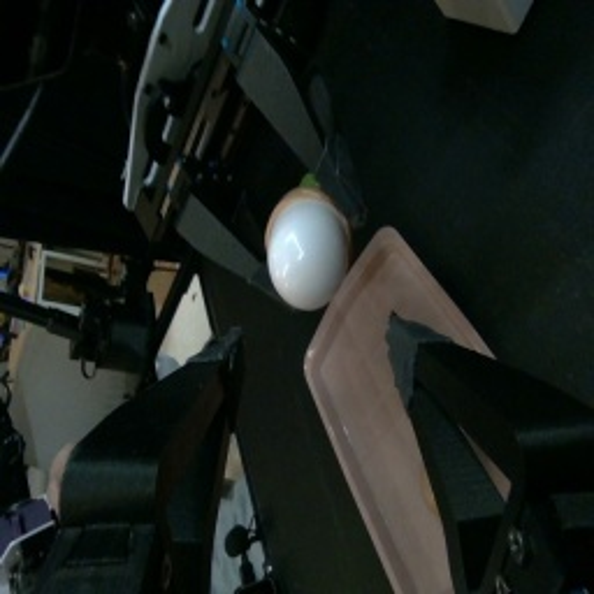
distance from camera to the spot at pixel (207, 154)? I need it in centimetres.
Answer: 22.4
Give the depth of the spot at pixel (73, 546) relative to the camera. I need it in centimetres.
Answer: 6.8
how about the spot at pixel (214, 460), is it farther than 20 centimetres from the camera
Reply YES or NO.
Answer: NO
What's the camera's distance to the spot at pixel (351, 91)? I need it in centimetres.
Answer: 44.5
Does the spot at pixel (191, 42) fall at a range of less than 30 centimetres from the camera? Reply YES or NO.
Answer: YES
